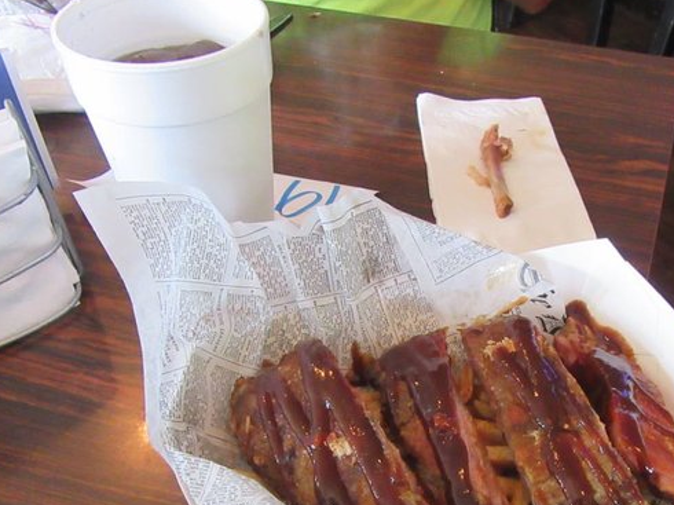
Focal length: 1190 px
### What's the camera's distance to the rack of barbecue ribs? Answer in cm. Number only.
53.5

### Quick one: depth of the white paper napkin seen at (522, 174)? Answer in cm. Number only.
71.9

